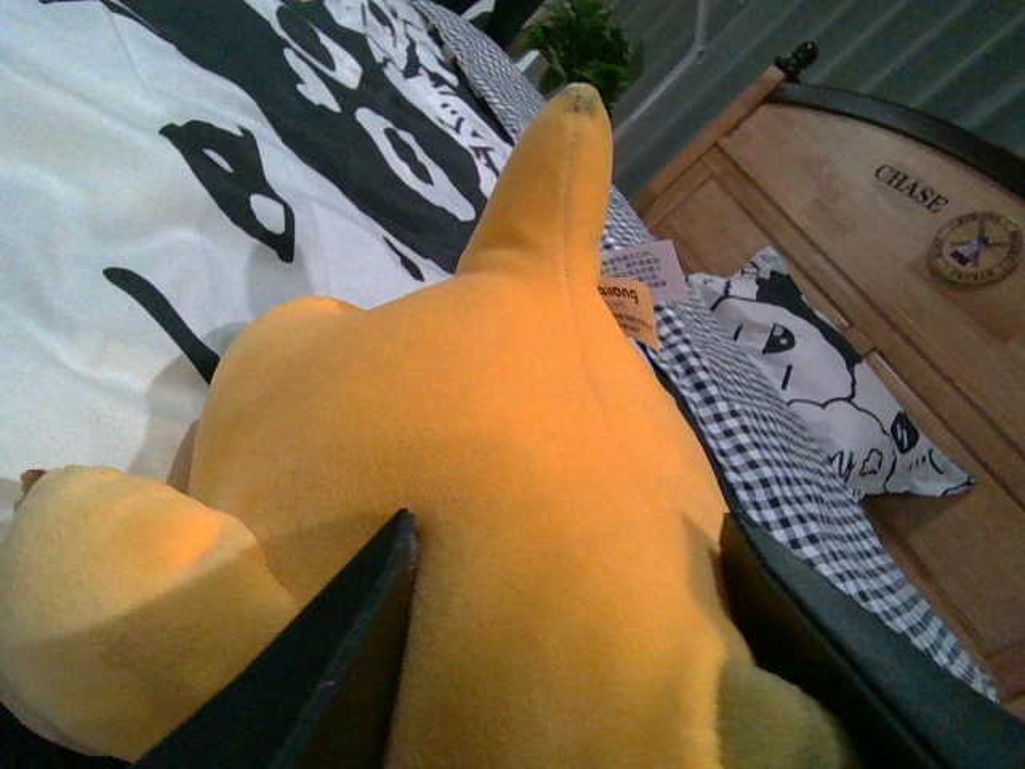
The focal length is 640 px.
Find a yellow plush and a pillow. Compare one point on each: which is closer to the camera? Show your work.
Yellow plush: at (481, 399), depth: about 11.3 cm
Pillow: at (817, 375), depth: about 130.8 cm
Compare the depths: 11.3 < 130.8
Answer: yellow plush
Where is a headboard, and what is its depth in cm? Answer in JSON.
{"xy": [896, 242], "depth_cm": 144.4}
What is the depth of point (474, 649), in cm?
8.4
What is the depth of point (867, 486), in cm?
124.8
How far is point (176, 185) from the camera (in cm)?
23.8
